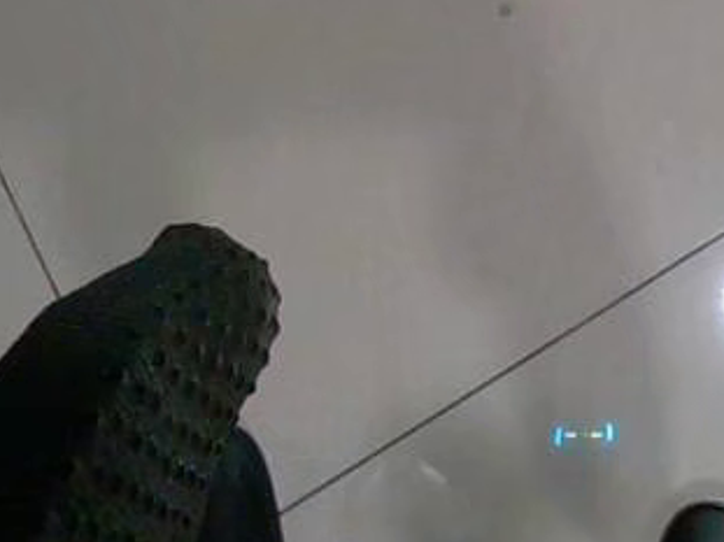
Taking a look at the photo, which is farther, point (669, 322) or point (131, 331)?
point (669, 322)

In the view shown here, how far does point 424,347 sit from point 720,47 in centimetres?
27.7

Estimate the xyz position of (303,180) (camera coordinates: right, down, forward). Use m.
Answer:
(-0.039, -0.063, 0.664)

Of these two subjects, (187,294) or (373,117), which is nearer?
(187,294)

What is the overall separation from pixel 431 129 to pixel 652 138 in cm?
14.9

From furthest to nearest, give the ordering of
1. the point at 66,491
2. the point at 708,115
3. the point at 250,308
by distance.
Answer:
the point at 708,115 → the point at 250,308 → the point at 66,491

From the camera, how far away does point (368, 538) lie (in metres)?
0.638

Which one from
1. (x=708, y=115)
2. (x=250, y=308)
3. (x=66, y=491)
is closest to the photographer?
(x=66, y=491)

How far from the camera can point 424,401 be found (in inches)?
24.85

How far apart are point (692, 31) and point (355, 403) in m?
0.333

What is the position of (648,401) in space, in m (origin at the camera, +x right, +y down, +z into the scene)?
(0.180, 0.083, 0.587)

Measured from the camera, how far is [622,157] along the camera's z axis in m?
0.598

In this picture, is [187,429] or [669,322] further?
[669,322]

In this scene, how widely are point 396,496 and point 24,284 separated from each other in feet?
1.019

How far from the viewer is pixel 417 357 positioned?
634 millimetres

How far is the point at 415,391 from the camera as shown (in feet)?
2.078

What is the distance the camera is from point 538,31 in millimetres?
618

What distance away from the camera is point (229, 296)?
9.5 cm

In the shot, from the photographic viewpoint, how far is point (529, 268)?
0.614 meters

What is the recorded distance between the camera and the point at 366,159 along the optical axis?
65.1 cm

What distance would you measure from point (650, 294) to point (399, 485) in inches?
8.08

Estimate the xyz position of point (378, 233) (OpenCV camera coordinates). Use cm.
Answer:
(1.2, -2.5, 64.6)

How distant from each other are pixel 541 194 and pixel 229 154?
22.2cm
